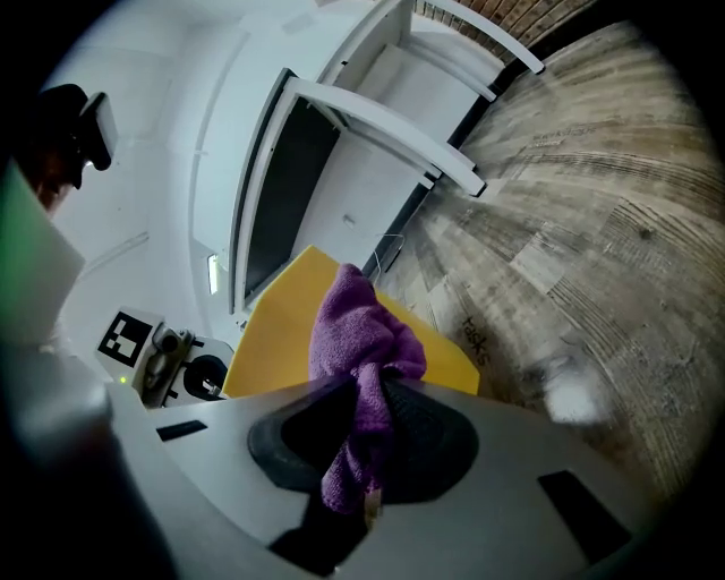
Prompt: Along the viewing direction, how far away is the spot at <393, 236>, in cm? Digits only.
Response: 128.0

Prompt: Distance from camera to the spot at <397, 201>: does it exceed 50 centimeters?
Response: Yes

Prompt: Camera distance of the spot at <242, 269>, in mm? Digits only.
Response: 726

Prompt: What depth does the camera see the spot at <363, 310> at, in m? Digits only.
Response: 0.117

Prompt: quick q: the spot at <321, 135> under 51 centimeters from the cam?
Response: No

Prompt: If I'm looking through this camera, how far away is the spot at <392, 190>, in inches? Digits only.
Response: 43.6

